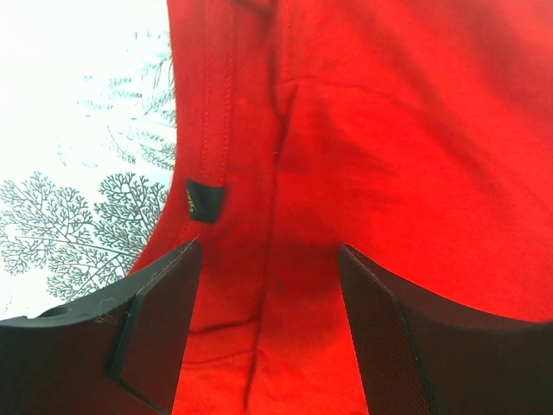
Compute the distance along the gripper's forward axis from the finger tips to the red cloth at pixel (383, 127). I need it in cm. Roughly is fine.
Roughly 3 cm ahead of the tips.
How far left/right must the TCP travel to sit in line with the small black label? I need it in cm. Roughly is fine.
Close to 3 cm left.
Please tell me the depth of the small black label as seen from the camera. I need it in cm. Roughly is fine.
Around 14 cm.
Test item: indicate whether the red cloth is located left or right of the gripper.
Right for the red cloth.
